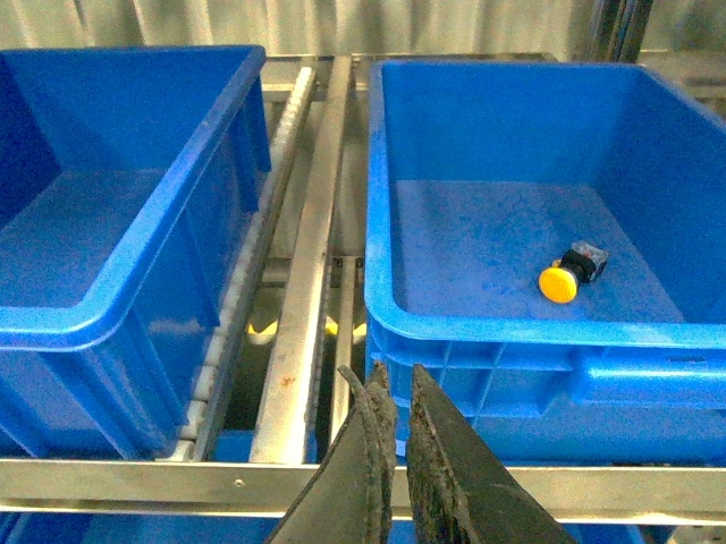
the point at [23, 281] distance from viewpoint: 0.513 m
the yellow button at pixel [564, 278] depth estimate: 0.470 m
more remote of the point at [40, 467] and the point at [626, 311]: the point at [626, 311]
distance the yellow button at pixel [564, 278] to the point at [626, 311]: 0.072 m
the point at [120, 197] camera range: 0.648 m
